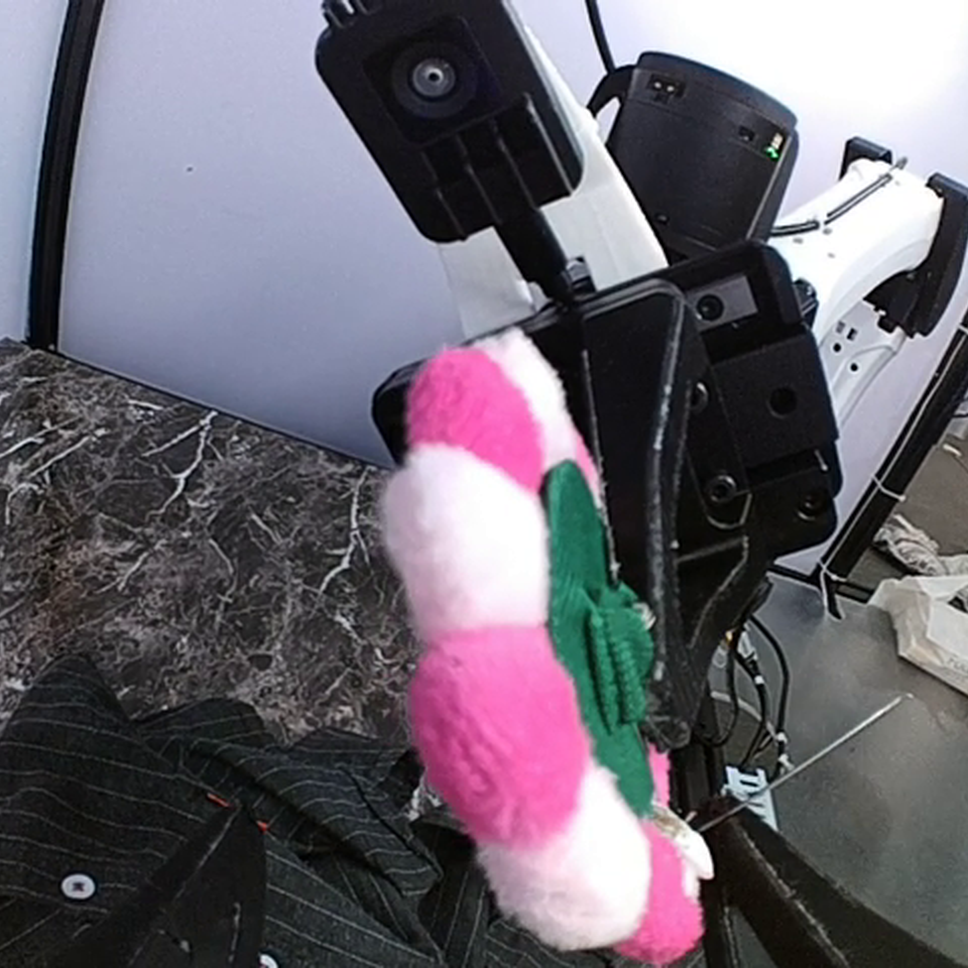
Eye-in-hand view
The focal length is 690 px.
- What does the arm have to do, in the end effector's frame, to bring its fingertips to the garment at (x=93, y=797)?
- Left by 135 millimeters; down by 107 millimeters; forward by 85 millimeters
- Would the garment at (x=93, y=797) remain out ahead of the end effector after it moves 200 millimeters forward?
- No
